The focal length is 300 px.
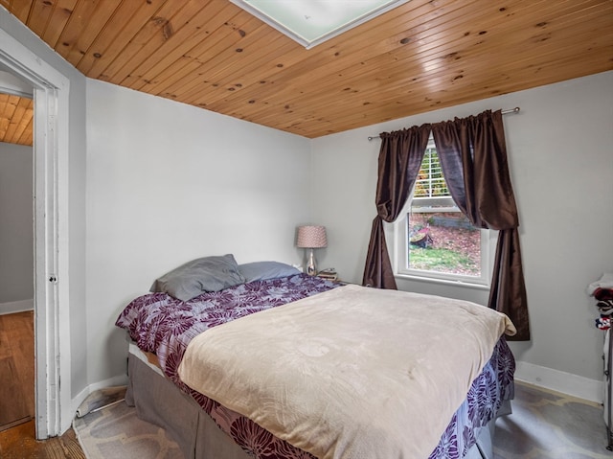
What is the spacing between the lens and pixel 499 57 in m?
1.91

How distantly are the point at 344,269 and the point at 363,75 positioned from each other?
2.19 metres

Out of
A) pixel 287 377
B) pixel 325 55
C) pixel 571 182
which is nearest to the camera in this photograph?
pixel 287 377

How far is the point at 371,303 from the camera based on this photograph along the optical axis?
6.77 feet

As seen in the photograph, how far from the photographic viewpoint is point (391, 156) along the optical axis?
3.13m

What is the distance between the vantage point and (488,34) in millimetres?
1652

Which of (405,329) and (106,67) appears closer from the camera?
(405,329)

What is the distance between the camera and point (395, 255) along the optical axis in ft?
10.6

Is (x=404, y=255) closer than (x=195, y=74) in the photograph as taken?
No

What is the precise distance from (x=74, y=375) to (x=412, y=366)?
224cm

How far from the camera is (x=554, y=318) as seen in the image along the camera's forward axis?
237cm

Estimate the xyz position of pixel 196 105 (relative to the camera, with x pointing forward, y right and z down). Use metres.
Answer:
(2.77, -1.02, -1.15)

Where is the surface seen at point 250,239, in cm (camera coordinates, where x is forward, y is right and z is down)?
(327, -61, 10)

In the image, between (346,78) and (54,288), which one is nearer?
(54,288)

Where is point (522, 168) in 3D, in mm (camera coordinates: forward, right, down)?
(2477, 1793, -509)

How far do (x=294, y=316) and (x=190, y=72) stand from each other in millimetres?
1824

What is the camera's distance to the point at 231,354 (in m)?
1.34

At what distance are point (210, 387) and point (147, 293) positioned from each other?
1.45 m

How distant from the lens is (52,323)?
6.01 ft

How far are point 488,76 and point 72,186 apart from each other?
3014 mm

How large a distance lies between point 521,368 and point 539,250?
0.99 m

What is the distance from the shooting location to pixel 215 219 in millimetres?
2949

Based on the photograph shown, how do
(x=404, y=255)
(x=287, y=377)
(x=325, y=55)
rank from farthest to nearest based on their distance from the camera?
(x=404, y=255)
(x=325, y=55)
(x=287, y=377)
